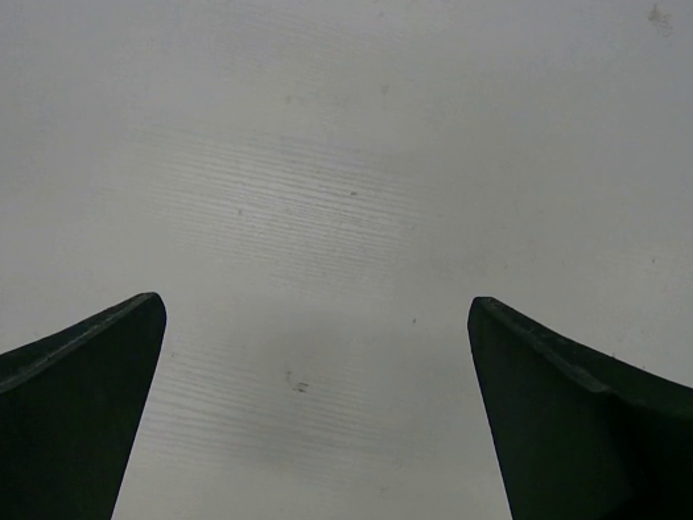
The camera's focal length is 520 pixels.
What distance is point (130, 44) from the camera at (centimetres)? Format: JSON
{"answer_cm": 32.8}
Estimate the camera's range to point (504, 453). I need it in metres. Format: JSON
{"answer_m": 0.122}
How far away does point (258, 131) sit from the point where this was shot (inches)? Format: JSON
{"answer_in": 13.1}
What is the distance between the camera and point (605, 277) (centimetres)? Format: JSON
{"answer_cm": 35.2}
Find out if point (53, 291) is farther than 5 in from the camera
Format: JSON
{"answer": true}
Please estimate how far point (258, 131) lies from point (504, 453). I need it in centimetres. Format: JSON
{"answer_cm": 26.5}
